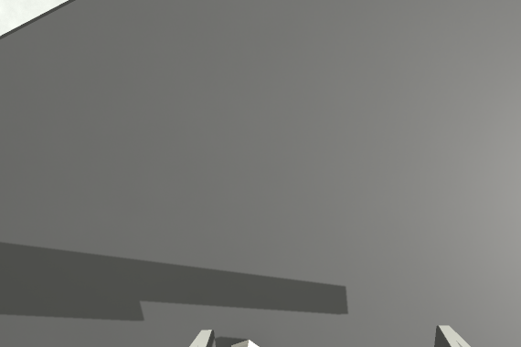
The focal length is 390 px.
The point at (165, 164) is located 10 centimeters from the end effector's fingertips.
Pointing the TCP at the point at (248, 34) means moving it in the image up.
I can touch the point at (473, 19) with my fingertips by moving 6 centimeters right, 13 centimeters up and 3 centimeters forward.
